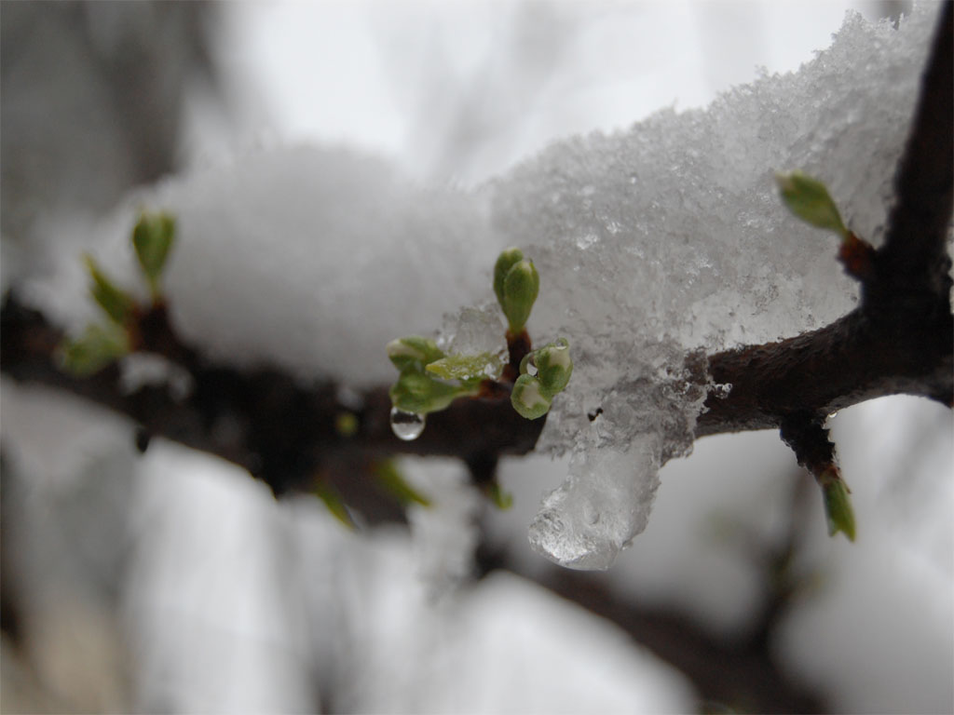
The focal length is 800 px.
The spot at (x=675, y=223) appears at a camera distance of 7.4 centimeters.
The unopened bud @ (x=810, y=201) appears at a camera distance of 6.0 centimeters.
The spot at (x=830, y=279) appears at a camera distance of 7.0 centimeters.
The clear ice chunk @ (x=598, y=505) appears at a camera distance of 6.9 centimeters.
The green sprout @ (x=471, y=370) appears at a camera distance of 7.1 centimeters.
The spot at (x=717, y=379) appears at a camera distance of 7.1 centimeters.
